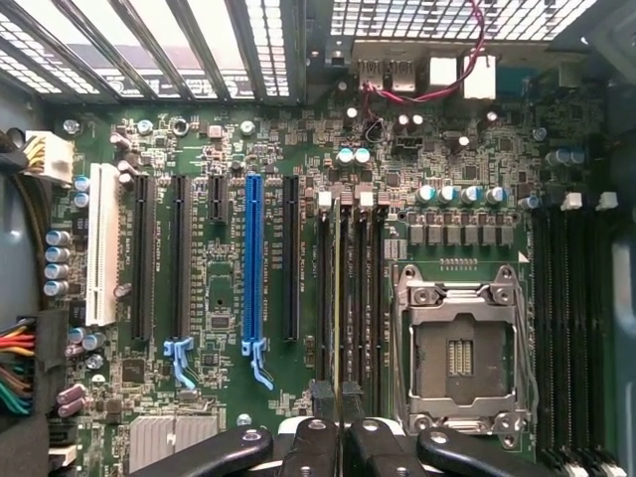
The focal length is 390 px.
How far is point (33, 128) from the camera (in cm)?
21.4
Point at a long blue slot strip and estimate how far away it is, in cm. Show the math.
Position in the image: (252, 345)
Edge pixels: (247, 176), (257, 380)
Size in the image = √((257 - 247)² + (380 - 176)²) = 204 px
True size ≈ 10.9 cm
Distance from the camera = focal length × true size / size in the image = 390 × 10.9 / 204 = 20.8 cm
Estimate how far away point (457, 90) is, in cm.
20.6
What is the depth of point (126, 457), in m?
0.214
